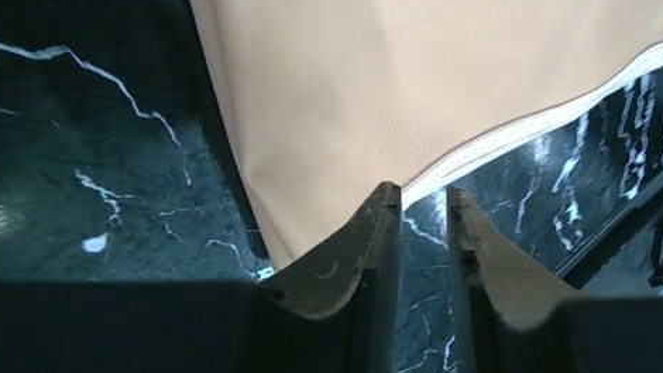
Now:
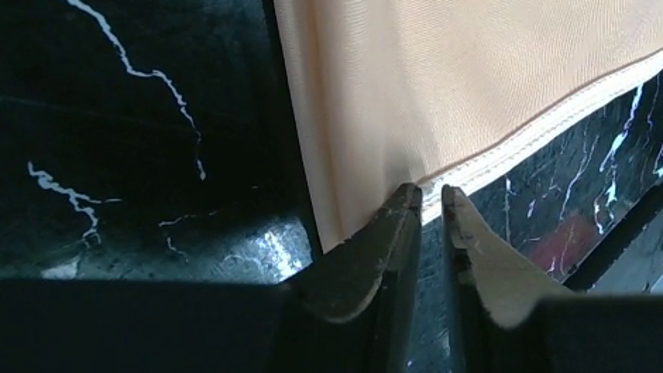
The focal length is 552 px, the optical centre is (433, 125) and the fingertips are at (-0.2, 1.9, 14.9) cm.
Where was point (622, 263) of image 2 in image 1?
[607, 278]
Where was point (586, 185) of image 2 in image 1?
[540, 203]
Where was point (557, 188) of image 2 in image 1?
[509, 204]
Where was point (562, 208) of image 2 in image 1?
[517, 222]
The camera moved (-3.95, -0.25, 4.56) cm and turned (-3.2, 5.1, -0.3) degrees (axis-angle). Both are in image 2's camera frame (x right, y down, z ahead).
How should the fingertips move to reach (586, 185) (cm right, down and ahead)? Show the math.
Same point in image 1: (540, 203)
Lens distortion: small
Without the rotation = (540, 203) rotated by (3.2, -5.1, 0.3) degrees = (489, 171)
Disparity in x = 489 − 586 = -97 px
Pixels from centre = 489 − 433 = 56 px
Depth = (focal length × move right − pixels from centre × move ahead) / disparity = (552 × (-3.95) − 56 × 4.56) / (-97) = (-2180.4 − 255.36) / (-97) = -2435.76 / (-97) = 25.1 cm
Right of the camera = (x − centre x) × depth / focal length = (586 − 433) × 25.1 / 552 = 7.0 cm
Down from the camera = (y − centre y) × depth / focal length = (185 − 125) × 25.1 / 552 = 2.7 cm
From the fingertips = (right, down, depth) − fingertips = (7.0, 2.7, 25.1) − (-0.2, 1.9, 14.9) = (7.2, 0.8, 10.2) cm
Would closing now pinch that exact spot? no
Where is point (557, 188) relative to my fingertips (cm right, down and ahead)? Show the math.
Same point in image 1: (509, 204)
Lens distortion: small
Without the rotation = (509, 204) rotated by (3.2, -5.1, 0.3) degrees = (459, 172)
Disparity in x = 459 − 557 = -98 px
Pixels from centre = 459 − 433 = 26 px
Depth = (focal length × move right − pixels from centre × move ahead) / disparity = (552 × (-3.95) − 26 × 4.56) / (-98) = (-2180.4 − 118.56) / (-98) = -2298.96 / (-98) = 23.5 cm
Right of the camera = (x − centre x) × depth / focal length = (557 − 433) × 23.5 / 552 = 5.3 cm
Down from the camera = (y − centre y) × depth / focal length = (188 − 125) × 23.5 / 552 = 2.7 cm
From the fingertips = (right, down, depth) − fingertips = (5.3, 2.7, 23.5) − (-0.2, 1.9, 14.9) = (5.5, 0.8, 8.6) cm
Would closing now pinch that exact spot? no
